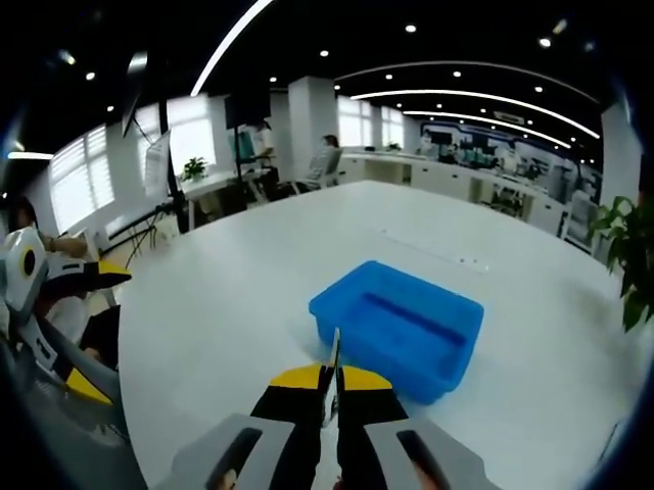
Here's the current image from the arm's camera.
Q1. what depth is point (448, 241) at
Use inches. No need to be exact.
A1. Estimated at 18 inches.

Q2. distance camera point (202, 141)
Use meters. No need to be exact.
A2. 3.46 meters.

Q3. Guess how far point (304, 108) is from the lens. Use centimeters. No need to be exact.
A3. Its depth is about 350 centimeters.

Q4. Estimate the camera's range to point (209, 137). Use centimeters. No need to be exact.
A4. It's roughly 353 centimeters from the lens.

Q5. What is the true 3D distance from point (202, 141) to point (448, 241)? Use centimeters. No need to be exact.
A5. Around 489 centimeters.

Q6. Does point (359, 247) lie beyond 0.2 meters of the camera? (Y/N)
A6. Y

